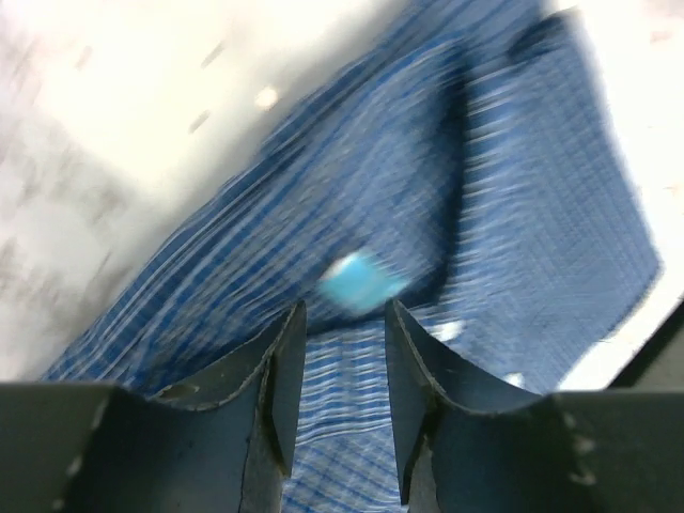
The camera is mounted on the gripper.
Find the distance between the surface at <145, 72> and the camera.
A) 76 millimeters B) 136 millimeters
B

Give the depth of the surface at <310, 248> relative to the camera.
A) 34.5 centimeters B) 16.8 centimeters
B

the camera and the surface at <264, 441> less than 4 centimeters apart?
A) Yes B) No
B

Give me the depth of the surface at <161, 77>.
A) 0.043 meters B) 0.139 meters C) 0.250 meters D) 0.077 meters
B

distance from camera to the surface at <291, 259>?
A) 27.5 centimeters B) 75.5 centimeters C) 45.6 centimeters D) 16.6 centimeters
D

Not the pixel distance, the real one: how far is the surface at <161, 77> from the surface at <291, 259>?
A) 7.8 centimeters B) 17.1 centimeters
A

